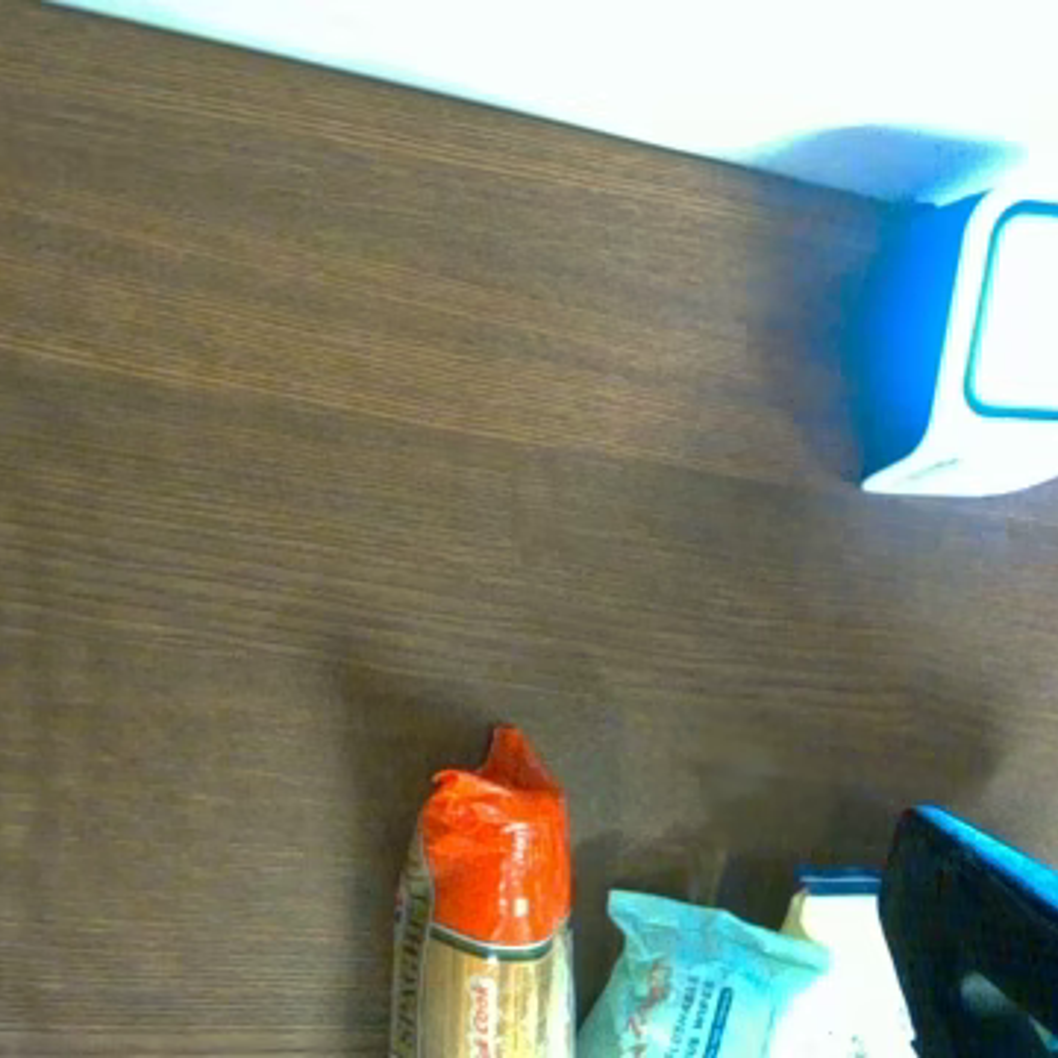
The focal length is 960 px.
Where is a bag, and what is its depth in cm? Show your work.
Pixel: (486, 891)
Endpoints: (401, 891), (568, 891)
Apparent span = 568 − 401 = 167 px
Physical span ≈ 6.1 cm
Distance from the camera = focal length × physical span ÷ apparent span = 960 × 6.1 ÷ 167 = 35.1 cm
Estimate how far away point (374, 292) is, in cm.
41.1
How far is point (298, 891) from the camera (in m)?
0.375
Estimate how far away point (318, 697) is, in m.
0.386
